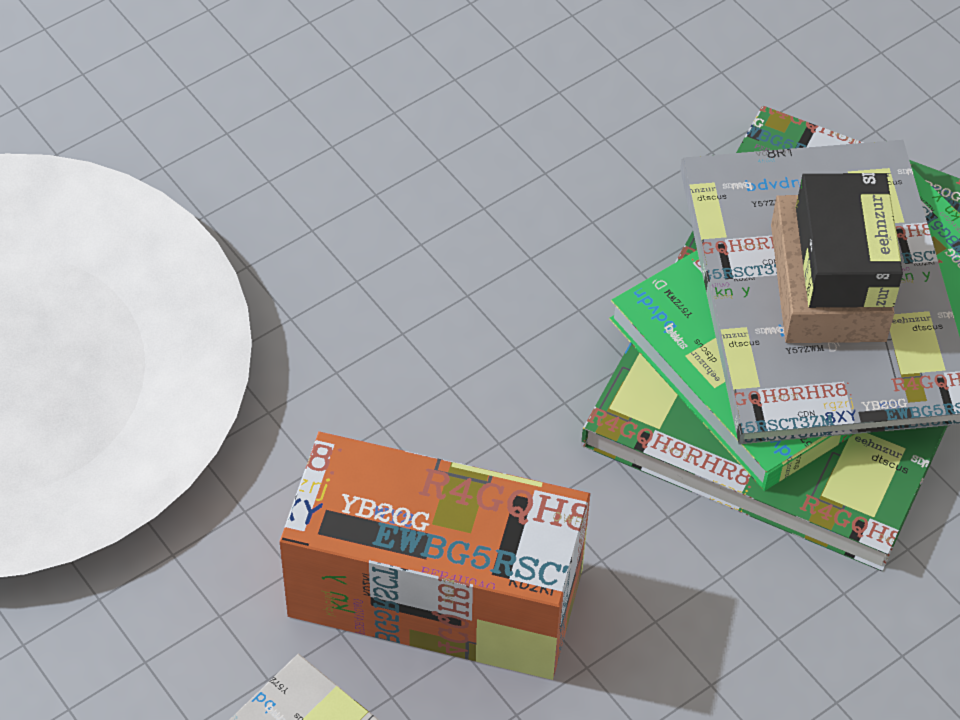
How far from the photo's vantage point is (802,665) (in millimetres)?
1112

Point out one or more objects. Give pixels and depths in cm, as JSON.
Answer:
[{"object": "box", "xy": [848, 240], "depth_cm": 113.2}]

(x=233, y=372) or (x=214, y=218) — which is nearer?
(x=233, y=372)

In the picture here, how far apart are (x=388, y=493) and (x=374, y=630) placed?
0.074 metres

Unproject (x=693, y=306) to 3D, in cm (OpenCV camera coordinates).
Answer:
(10.8, -2.7, 118.8)

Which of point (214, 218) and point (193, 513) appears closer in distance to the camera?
point (193, 513)

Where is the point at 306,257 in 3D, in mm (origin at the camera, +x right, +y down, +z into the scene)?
(-92, -54, 1244)

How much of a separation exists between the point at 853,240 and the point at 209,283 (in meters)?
0.330

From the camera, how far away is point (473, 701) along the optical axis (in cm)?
109.8

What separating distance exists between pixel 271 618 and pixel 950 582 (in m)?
0.328

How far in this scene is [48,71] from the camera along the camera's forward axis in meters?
1.316

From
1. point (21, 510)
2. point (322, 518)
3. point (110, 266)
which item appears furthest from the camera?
point (110, 266)

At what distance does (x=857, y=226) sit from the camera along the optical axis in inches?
44.77

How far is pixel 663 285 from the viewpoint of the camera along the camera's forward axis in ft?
3.921

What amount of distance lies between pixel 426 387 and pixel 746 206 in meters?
0.190

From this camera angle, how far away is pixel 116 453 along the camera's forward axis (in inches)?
45.89

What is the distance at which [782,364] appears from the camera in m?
1.156

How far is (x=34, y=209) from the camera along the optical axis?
1.245 m
